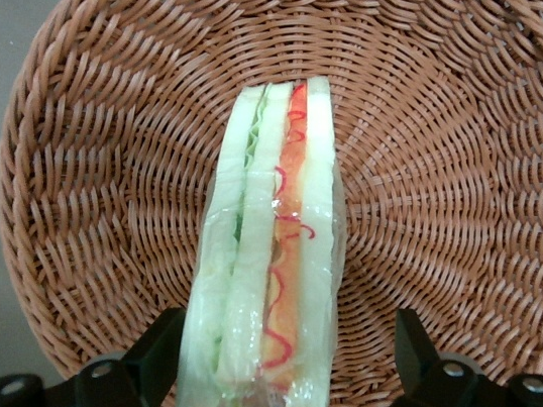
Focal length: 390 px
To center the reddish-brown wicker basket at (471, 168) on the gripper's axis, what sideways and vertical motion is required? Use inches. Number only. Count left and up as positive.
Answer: (-3.8, 2.2)
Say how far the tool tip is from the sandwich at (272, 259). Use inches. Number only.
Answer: 1.5
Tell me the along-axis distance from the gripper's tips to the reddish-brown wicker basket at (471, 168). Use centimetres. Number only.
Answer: 6.6
